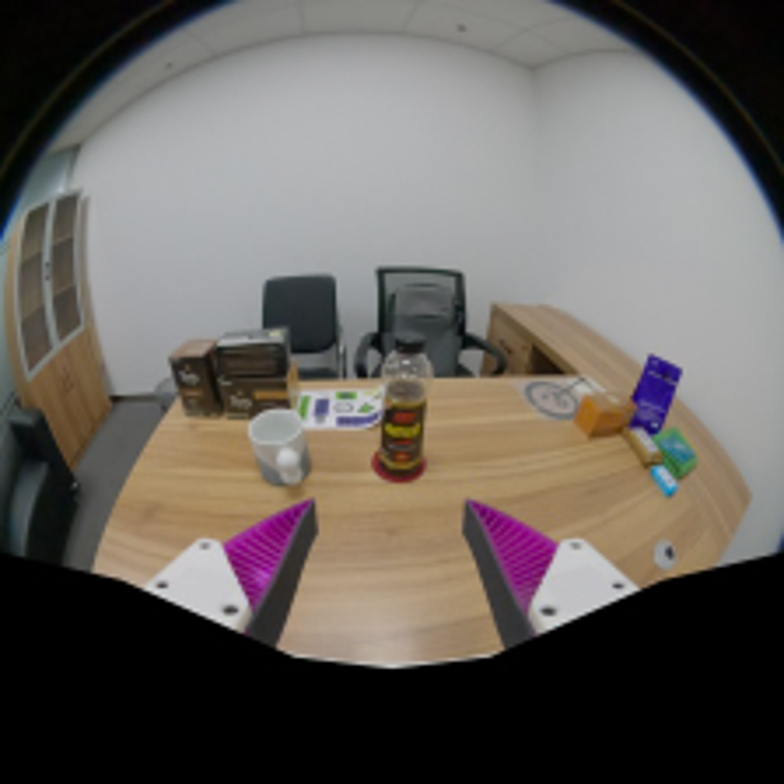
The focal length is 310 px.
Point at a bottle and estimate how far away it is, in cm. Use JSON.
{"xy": [407, 372], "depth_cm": 39.2}
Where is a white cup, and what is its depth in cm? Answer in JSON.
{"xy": [278, 456], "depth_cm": 40.5}
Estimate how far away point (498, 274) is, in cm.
171.8
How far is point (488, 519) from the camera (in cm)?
12.1
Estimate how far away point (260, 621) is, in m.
0.062
